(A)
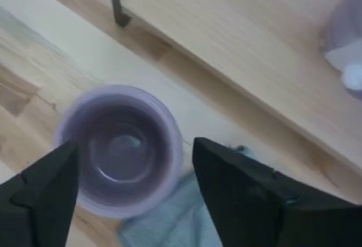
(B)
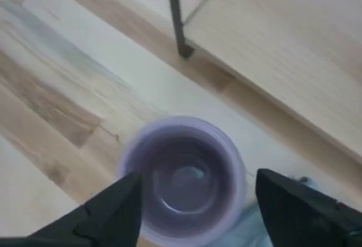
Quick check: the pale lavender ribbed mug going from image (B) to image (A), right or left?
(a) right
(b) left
b
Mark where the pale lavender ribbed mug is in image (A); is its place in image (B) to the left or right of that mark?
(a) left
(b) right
b
